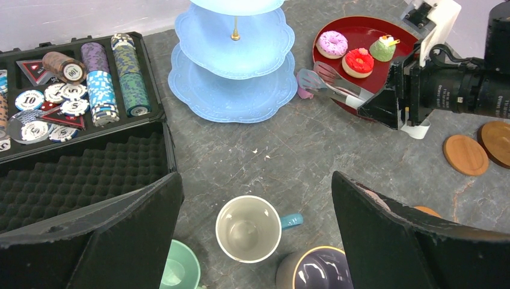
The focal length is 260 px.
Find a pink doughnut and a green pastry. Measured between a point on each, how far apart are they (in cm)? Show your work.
Pink doughnut: pixel (332, 43), depth ≈ 57.7 cm
Green pastry: pixel (383, 48), depth ≈ 59.0 cm
Offset across the image ≈ 12.0 cm
Depth offset = 59.0 - 57.7 = 1.3 cm
Straight-line distance = √(offset across the image² + depth offset²) = √(12.0² + 1.3²) = 12.1 cm
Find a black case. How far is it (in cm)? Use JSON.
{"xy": [90, 174], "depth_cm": 37.2}
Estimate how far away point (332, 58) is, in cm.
58.3
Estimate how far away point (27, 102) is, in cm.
41.1
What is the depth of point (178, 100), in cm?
50.7
